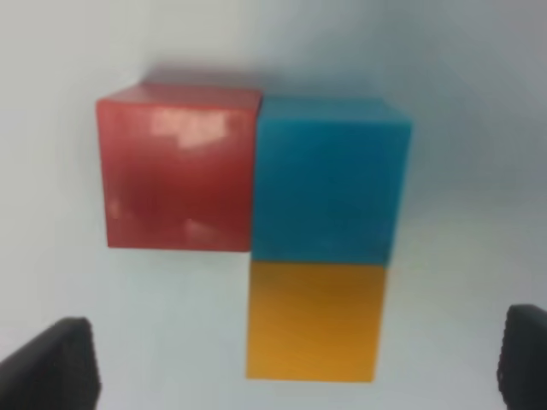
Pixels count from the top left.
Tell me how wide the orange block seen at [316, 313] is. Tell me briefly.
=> Approximately 3.7 cm.
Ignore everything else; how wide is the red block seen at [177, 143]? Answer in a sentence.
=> I'd put it at 3.8 cm.
